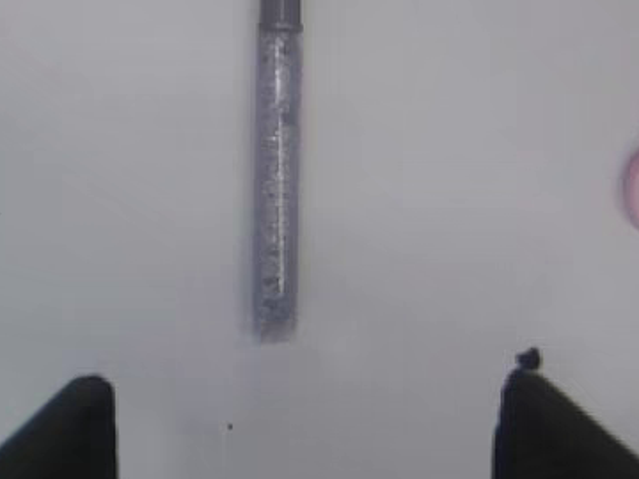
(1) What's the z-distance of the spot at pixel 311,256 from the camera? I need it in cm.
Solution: 28.2
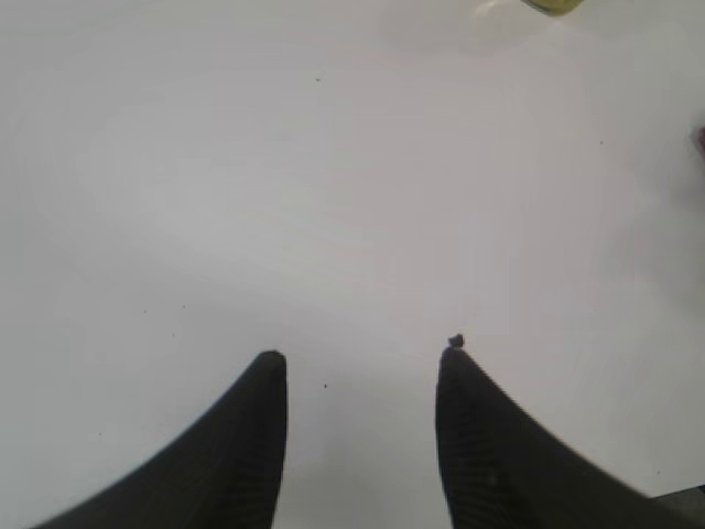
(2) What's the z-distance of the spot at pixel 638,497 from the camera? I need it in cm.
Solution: 6.8
